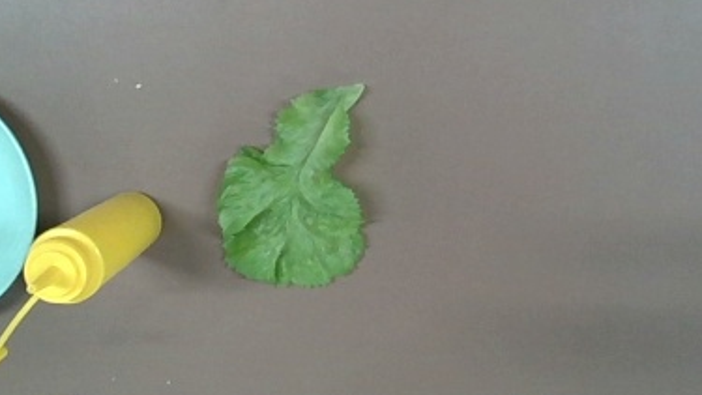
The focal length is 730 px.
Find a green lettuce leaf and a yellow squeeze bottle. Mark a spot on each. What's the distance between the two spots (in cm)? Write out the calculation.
Green lettuce leaf: pixel (292, 223), depth ≈ 55.8 cm
Yellow squeeze bottle: pixel (79, 255), depth ≈ 42.7 cm
Offset across the image ≈ 11.6 cm
Depth offset = 55.8 − 42.7 = 13.1 cm
Total distance = √(offset across the image² + depth offset²) = √(11.6² + 13.1²) = 17.5 cm
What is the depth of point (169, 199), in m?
0.571
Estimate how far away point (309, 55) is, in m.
0.553
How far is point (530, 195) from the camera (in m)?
0.560
